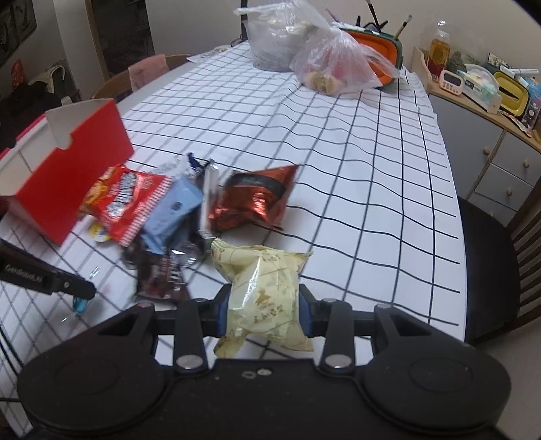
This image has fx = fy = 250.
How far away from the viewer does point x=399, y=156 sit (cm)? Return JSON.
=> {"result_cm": 34.3}
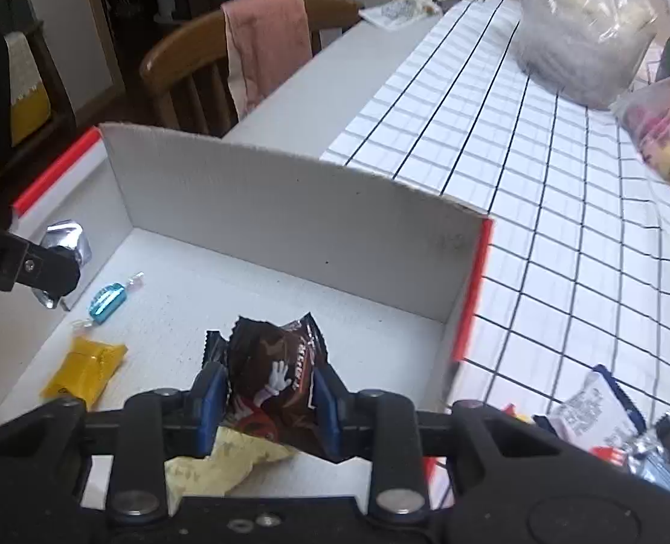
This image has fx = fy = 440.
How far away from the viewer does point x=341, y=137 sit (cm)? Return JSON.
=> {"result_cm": 44.7}
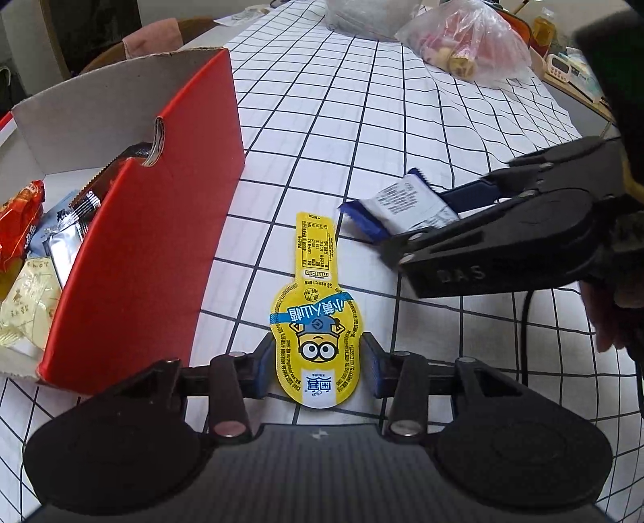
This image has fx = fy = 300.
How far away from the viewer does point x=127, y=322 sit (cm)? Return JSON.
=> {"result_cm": 9.9}
